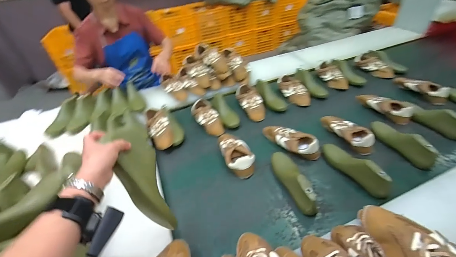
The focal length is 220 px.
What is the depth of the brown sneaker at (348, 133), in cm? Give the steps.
Edges: (323, 116), (371, 152)
Actual size across the view ≈ 24.5 cm
Size in pixels = sqrt((371 - 323)^2 + (152 - 116)^2) = 60 px
Depth = focal length * actual size / size in pixels = 220 * 24.5 / 60 = 89.8 cm
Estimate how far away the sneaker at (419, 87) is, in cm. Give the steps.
Edges: (392, 80), (448, 98)
Actual size across the view ≈ 29.7 cm
Size in pixels = sqrt((448 - 392)^2 + (98 - 80)^2) = 59 px
Depth = focal length * actual size / size in pixels = 220 * 29.7 / 59 = 110.7 cm
